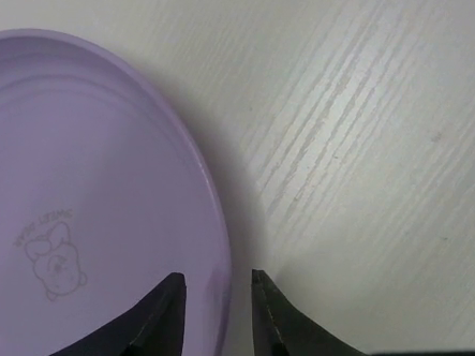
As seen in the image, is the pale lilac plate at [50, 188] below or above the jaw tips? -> above
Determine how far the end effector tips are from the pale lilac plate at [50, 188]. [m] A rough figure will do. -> 0.10 metres
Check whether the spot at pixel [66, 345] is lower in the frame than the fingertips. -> yes
